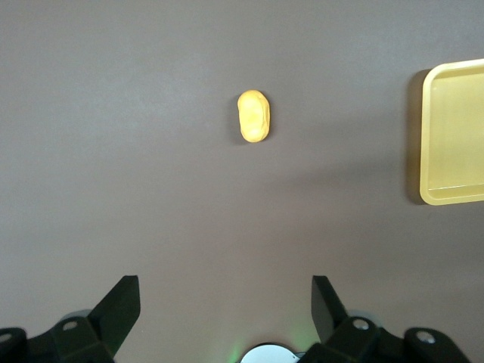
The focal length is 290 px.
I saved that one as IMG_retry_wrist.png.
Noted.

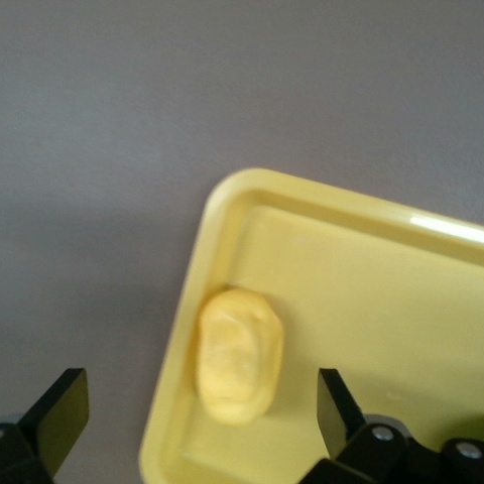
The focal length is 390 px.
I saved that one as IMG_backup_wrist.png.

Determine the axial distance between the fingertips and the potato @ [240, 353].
11.2 cm more.
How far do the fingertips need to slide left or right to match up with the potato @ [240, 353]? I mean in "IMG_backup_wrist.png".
Approximately 1.9 cm right.
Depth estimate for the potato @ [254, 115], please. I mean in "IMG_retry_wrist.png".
About 52.4 cm.
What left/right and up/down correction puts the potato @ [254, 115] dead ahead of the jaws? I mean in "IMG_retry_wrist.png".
Approximately 2.8 cm right and 15.3 cm up.
